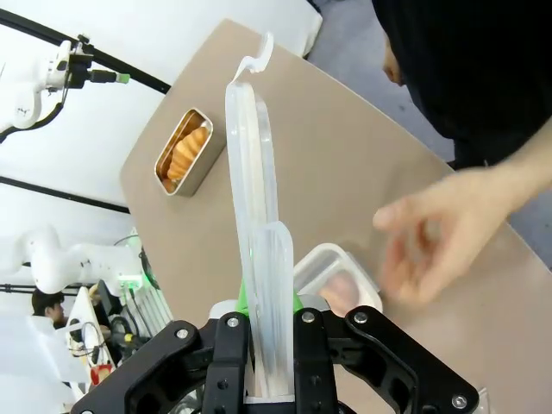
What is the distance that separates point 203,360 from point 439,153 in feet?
4.391

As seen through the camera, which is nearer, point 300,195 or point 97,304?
point 300,195

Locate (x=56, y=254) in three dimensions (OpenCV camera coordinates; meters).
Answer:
(-0.602, 0.112, 0.713)

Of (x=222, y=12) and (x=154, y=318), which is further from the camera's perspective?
(x=222, y=12)

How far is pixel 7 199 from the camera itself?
3.886 ft

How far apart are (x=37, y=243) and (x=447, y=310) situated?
3.142 ft

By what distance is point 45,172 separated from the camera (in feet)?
4.132

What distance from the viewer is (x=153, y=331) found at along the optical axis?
88.7 cm

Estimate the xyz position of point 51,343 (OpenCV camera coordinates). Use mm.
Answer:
(-964, 557, 1023)

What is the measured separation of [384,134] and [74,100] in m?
1.346

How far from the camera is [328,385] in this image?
77 millimetres

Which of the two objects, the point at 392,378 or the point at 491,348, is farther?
the point at 491,348

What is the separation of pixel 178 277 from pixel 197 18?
1.160 meters

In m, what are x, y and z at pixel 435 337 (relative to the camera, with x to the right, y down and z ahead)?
(0.214, 0.166, 0.364)

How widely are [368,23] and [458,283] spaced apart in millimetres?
1607

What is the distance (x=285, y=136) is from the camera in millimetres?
563

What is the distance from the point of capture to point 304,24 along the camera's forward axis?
1.570 metres

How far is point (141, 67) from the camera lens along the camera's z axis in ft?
3.895

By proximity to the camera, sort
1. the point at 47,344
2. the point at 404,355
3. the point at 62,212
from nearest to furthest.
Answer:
the point at 404,355 → the point at 47,344 → the point at 62,212

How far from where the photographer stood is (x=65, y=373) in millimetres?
1024

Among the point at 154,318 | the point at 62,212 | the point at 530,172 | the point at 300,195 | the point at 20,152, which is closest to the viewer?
the point at 530,172

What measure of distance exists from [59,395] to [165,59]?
78.00 inches

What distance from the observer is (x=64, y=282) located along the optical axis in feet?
2.389
